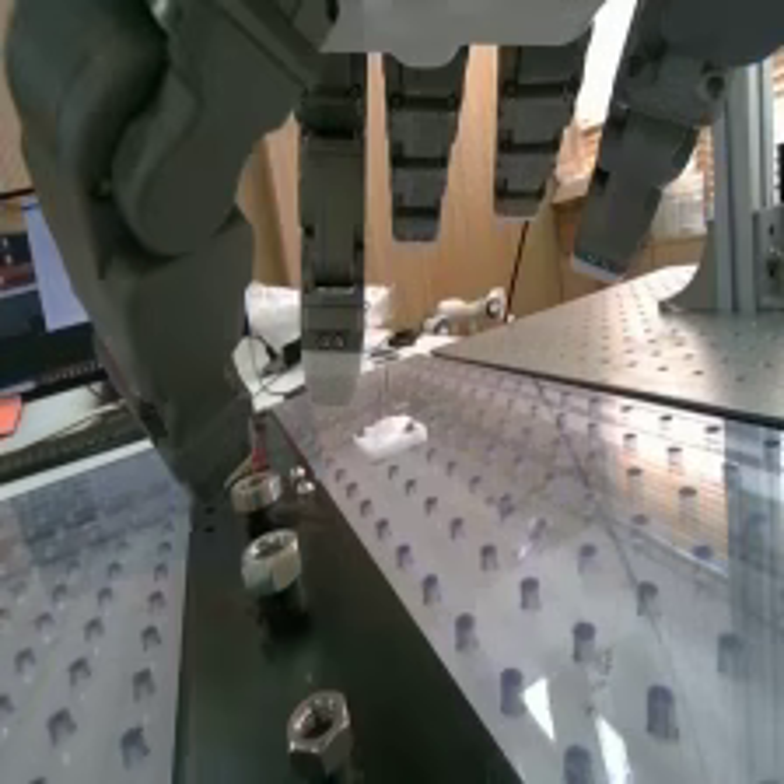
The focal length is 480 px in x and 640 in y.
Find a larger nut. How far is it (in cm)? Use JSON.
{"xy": [320, 729], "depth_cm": 10.1}
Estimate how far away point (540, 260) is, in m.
3.281
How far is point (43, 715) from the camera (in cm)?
15.8
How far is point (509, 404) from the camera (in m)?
0.322
